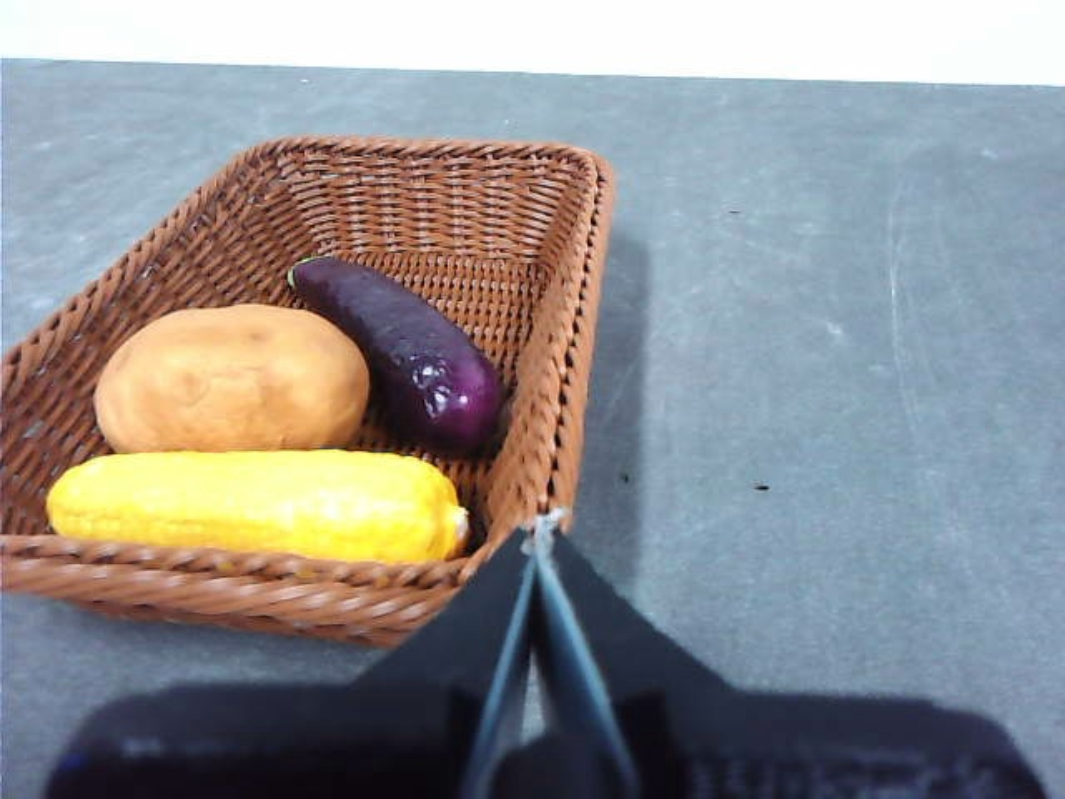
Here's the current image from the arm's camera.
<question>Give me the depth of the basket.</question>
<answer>Around 30.0 centimetres.</answer>
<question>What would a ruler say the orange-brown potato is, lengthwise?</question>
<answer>Around 8.7 centimetres.</answer>
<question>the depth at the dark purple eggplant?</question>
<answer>Around 27.4 centimetres.</answer>
